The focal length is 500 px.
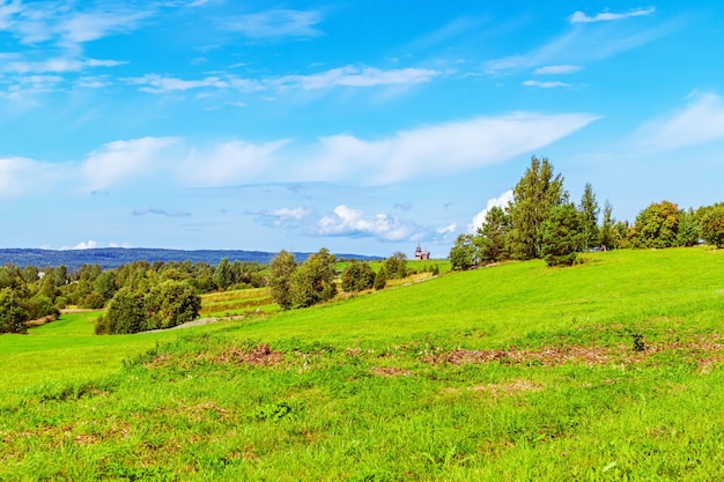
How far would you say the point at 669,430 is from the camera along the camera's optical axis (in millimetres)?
8281

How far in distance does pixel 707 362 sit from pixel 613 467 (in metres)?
10.3

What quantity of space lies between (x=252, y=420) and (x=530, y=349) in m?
11.2

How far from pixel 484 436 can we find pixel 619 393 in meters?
4.46

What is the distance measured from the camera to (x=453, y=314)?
3656 centimetres

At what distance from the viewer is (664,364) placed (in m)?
14.5

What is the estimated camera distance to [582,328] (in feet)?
69.3

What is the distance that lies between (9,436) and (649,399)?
1295 cm

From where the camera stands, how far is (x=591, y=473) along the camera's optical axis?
6.65 metres

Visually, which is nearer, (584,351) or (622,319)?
(584,351)

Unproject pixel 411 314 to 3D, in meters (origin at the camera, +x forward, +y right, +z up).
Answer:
(50.16, 4.95, -7.46)

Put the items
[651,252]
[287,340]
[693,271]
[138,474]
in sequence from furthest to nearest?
[651,252], [693,271], [287,340], [138,474]

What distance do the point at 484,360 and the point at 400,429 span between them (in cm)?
756

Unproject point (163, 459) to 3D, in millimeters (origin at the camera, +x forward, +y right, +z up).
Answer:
(8203, -3269, -3603)

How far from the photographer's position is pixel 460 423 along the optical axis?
9383mm

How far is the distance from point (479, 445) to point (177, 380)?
9190 mm

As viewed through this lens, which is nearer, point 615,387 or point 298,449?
point 298,449

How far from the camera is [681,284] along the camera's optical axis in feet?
154

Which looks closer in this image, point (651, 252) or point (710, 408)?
point (710, 408)

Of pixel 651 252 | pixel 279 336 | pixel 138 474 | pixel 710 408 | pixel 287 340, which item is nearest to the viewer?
pixel 138 474

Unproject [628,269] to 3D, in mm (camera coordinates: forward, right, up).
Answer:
(60750, 32538, -3529)

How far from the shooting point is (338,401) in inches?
444

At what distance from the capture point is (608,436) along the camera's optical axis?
8.13 metres
